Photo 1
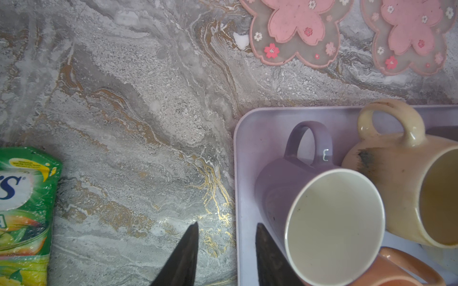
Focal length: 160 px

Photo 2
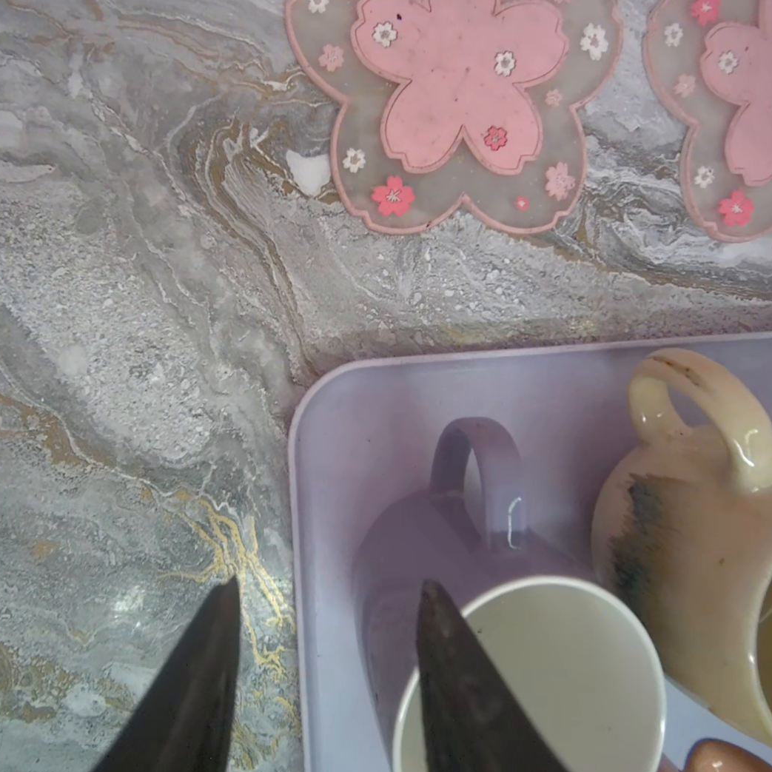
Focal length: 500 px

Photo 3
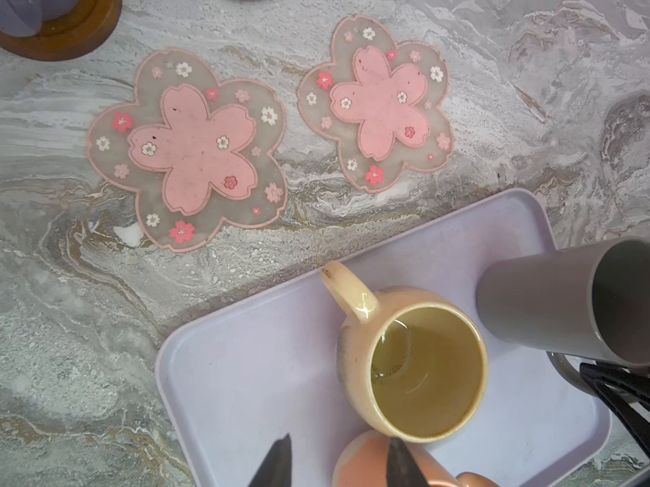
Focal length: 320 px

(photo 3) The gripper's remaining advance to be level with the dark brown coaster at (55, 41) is 222 mm.
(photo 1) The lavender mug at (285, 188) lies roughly 66 mm from the fingertips.
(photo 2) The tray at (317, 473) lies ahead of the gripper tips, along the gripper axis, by 109 mm.
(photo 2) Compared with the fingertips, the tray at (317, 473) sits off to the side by 3 mm to the left.
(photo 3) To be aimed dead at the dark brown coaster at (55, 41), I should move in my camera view up.
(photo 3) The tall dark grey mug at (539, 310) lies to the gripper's right.
